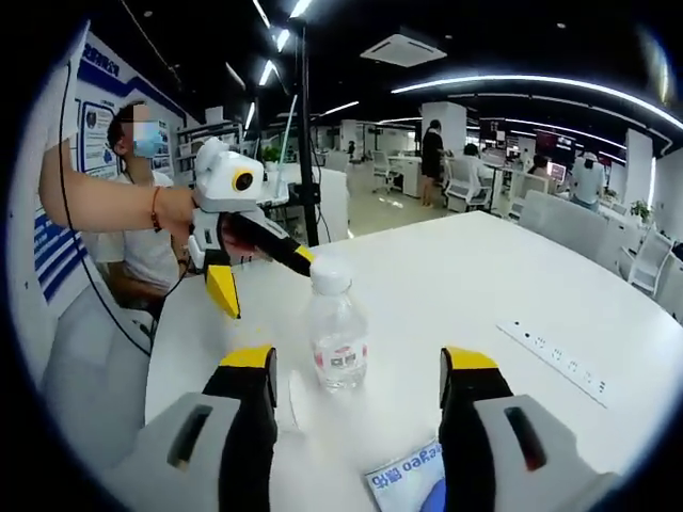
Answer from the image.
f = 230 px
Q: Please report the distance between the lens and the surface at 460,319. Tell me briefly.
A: Roughly 33.9 cm.
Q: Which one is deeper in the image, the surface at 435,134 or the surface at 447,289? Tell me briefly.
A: It's the surface at 435,134.
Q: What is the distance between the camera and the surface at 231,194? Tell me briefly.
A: About 21.3 cm.
